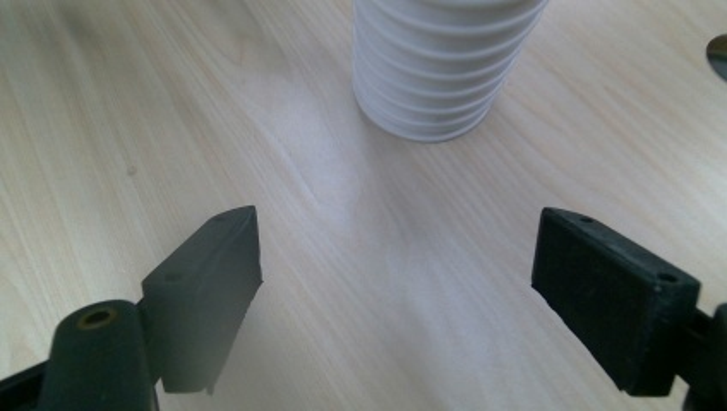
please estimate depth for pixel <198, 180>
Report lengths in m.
The camera is 0.210 m from pixel <198, 180>.

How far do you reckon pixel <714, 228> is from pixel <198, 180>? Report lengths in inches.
That's roughly 11.2 in.

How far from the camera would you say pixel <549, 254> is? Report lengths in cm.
9.3 cm, roughly.

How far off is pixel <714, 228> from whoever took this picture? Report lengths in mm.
That's 201 mm.

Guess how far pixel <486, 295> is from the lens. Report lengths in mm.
Its depth is about 188 mm.

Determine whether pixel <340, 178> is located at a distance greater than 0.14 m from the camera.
yes

